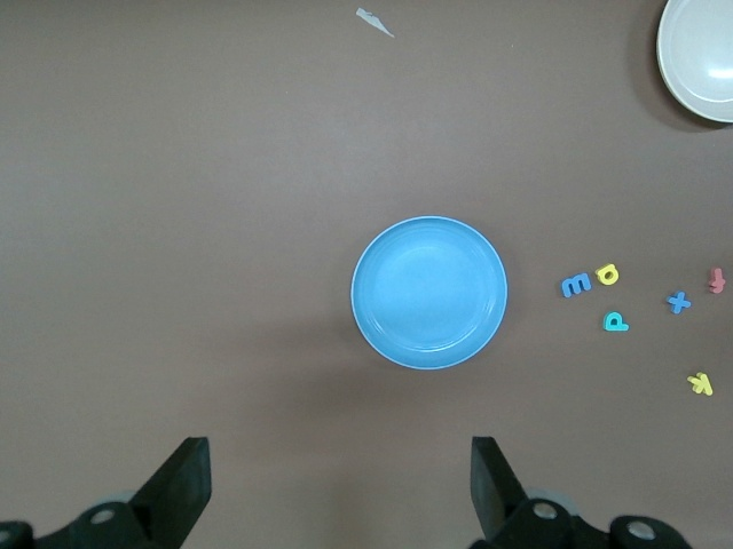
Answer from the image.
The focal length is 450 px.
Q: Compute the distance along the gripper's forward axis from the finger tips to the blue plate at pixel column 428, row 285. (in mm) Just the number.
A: 416
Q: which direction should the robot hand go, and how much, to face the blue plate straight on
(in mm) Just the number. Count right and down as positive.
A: [86, -18]
